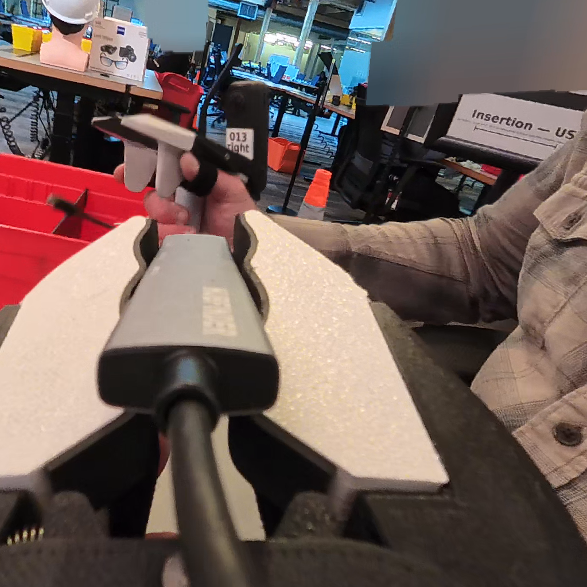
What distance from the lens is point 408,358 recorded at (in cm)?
8.8

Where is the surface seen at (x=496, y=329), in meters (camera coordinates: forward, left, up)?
(0.601, -0.221, -0.038)

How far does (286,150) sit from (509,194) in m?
4.206

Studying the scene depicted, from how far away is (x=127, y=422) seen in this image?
6.7cm

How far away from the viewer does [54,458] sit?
6.0 centimetres

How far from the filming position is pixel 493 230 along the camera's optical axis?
1.762 ft

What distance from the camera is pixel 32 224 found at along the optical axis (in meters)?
0.514

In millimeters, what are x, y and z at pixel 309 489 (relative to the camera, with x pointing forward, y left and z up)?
(69, -1, -27)

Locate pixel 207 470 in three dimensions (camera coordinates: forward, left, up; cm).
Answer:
(5.2, 1.0, -2.0)

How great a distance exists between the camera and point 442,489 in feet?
0.227

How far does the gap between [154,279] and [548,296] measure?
1.184 feet

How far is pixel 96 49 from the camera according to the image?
5.937 ft

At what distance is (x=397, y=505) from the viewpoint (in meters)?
0.066

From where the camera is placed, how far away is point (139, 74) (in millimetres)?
1892
